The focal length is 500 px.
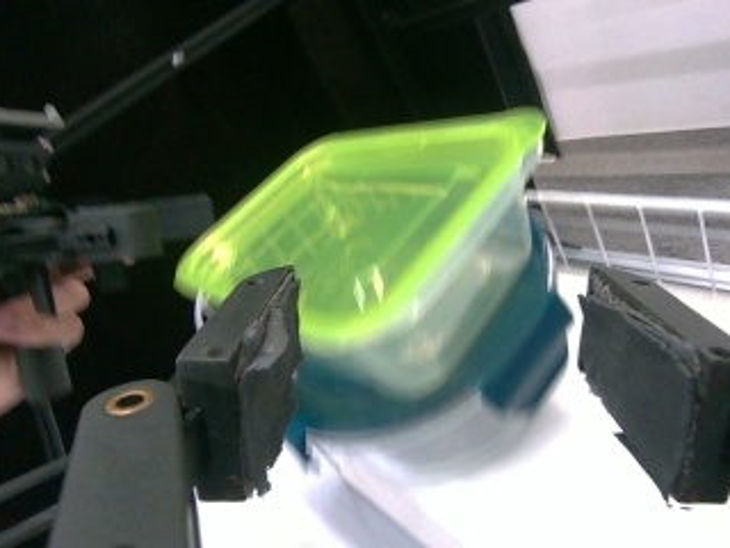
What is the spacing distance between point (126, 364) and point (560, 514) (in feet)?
3.310

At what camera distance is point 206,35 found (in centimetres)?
105.4

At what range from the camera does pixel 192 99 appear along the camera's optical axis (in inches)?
42.73

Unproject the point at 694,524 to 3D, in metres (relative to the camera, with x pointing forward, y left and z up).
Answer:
(0.312, -0.218, -0.166)

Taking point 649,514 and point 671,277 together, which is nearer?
point 649,514

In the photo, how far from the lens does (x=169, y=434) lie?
63mm

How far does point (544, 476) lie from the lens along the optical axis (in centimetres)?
38.5

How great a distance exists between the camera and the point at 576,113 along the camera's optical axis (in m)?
0.903

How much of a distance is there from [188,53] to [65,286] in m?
0.887

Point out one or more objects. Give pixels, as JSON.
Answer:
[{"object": "tub", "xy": [370, 240]}]

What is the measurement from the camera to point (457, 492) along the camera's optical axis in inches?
16.32

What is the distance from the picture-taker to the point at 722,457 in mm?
68

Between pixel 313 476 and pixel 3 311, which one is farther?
pixel 313 476

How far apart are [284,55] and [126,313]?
0.675 meters

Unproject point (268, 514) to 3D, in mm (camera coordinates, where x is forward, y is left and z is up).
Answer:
(521, 100, -250)

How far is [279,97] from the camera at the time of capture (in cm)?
118.8
